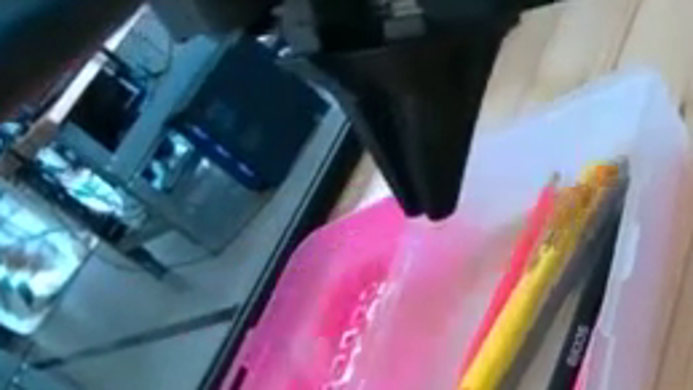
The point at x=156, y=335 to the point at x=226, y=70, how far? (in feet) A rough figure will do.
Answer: 4 ft.
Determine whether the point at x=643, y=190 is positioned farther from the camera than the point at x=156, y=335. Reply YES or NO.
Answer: NO.
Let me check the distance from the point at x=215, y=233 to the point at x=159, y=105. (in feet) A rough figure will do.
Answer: 2 ft.
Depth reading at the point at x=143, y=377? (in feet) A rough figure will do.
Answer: 12 ft.
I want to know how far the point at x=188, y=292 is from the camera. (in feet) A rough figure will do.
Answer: 13 ft.
